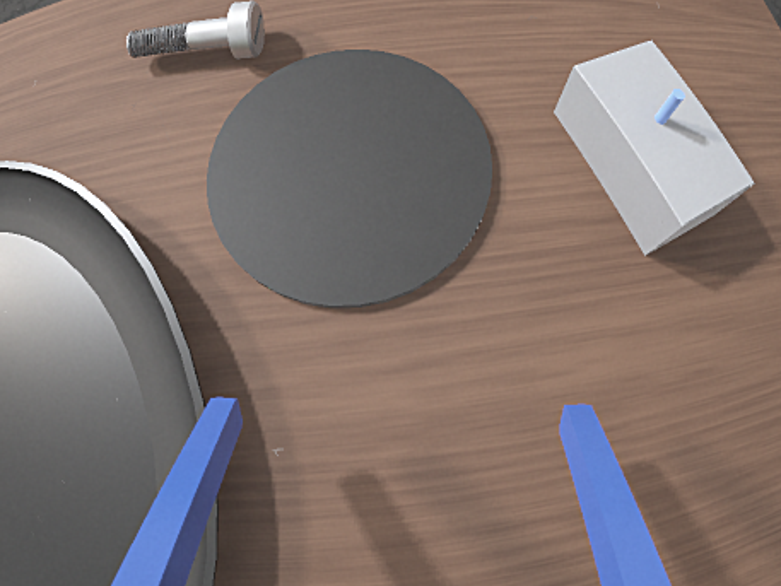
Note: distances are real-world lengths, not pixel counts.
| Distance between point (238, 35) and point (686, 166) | 16.3 cm |
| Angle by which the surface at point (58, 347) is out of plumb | 90 degrees |
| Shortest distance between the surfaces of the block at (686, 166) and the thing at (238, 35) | 11.6 cm |
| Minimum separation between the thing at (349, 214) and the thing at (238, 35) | 1.1 cm |
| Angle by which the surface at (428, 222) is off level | 0 degrees |
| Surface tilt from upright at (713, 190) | 90 degrees |
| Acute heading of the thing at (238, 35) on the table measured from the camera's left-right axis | 0 degrees |
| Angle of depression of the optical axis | 76 degrees |
